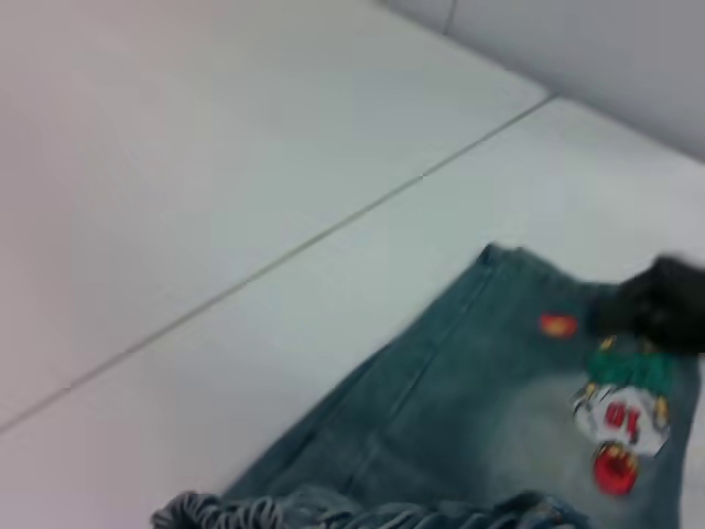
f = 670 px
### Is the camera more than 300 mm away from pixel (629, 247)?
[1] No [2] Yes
2

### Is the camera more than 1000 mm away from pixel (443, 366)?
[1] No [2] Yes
1

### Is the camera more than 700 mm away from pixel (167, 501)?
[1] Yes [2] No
2

